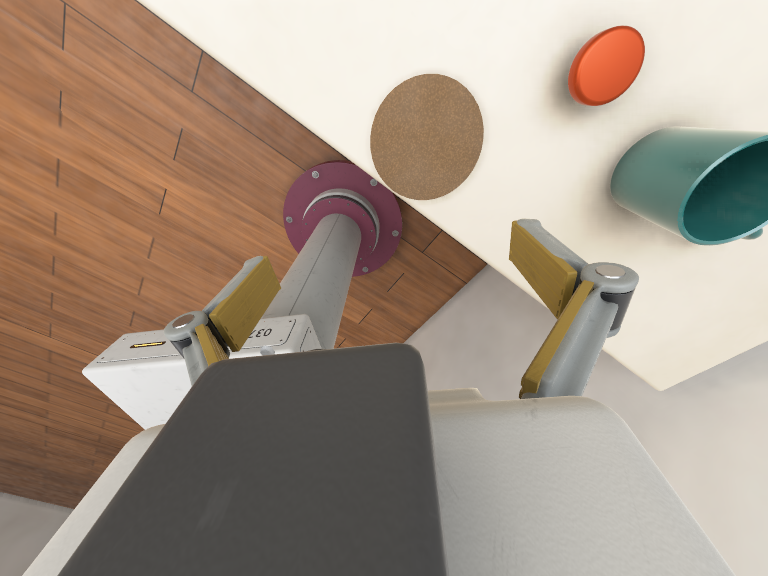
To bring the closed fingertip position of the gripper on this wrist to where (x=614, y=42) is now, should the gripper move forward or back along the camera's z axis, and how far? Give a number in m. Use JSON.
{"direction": "forward", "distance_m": 0.047}

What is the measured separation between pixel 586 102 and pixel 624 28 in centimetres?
4.8

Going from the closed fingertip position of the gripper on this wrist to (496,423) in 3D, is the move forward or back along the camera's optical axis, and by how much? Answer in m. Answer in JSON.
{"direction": "back", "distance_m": 0.125}

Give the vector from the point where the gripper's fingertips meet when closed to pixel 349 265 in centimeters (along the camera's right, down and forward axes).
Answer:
(-10.1, -4.6, 63.8)

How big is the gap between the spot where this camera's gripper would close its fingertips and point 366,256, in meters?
0.939

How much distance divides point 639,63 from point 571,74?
48 mm

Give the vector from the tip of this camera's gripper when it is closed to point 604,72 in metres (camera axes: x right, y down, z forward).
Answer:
(0.178, -0.156, 0.057)

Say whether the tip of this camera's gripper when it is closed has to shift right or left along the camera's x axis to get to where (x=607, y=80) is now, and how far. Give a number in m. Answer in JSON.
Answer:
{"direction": "right", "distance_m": 0.182}

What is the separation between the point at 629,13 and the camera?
0.234 m

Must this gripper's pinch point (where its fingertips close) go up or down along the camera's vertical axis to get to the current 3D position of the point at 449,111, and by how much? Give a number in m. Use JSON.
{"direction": "up", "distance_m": 0.152}

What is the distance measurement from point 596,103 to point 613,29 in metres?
0.048

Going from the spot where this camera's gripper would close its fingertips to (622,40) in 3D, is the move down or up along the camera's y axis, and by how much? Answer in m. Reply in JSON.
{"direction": "up", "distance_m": 0.172}

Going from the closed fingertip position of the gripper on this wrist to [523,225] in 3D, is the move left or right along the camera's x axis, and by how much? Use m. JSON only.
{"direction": "right", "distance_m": 0.071}

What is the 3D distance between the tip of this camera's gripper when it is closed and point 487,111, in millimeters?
211

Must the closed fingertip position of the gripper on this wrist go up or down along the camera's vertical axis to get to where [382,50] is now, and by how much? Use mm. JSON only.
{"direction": "up", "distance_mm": 195}

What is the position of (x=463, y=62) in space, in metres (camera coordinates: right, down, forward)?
(0.072, -0.205, 0.256)

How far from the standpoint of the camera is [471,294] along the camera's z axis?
1.241 meters

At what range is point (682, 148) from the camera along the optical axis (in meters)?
0.236

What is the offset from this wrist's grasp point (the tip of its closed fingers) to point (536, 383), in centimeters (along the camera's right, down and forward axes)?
(3.8, 4.4, -9.9)

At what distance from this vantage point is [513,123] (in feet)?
0.919
